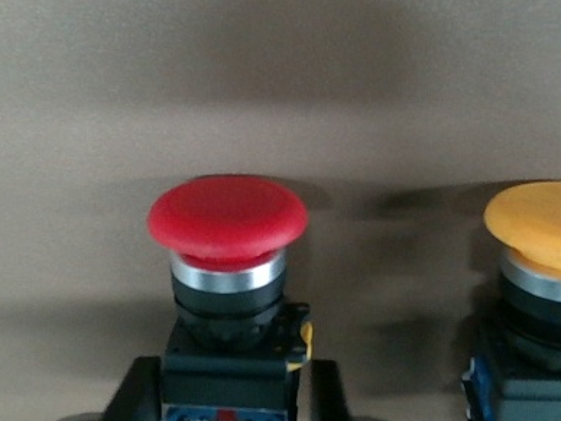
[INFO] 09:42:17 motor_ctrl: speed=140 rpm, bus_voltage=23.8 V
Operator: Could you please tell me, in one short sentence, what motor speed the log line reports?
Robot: The log line reports a motor speed of 140 rpm.
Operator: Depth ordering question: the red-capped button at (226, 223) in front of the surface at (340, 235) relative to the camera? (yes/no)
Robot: Yes.
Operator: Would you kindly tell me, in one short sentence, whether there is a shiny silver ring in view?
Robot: Yes, there is a shiny silver ring in view.
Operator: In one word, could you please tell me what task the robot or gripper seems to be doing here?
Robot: Pressing
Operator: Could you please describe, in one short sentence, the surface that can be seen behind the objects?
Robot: It is a plain, greyish-beige surface with soft shadows on it.
